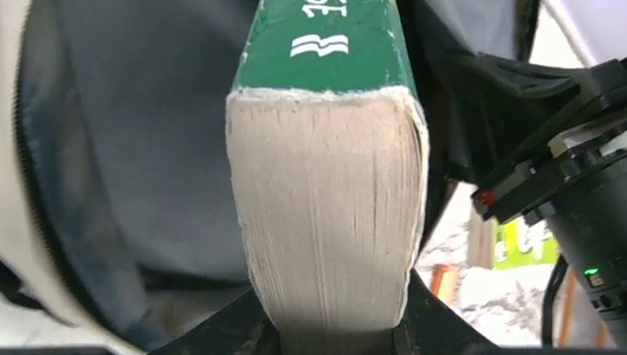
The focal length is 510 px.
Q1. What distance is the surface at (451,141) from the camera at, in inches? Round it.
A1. 12 in

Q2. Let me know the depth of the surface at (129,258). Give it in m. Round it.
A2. 0.28 m

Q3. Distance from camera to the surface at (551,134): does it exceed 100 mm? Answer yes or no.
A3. yes

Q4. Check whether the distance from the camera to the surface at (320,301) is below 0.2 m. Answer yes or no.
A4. yes

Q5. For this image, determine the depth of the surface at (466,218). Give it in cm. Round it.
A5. 53 cm

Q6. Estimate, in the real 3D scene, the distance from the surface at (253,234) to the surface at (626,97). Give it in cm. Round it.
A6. 17 cm

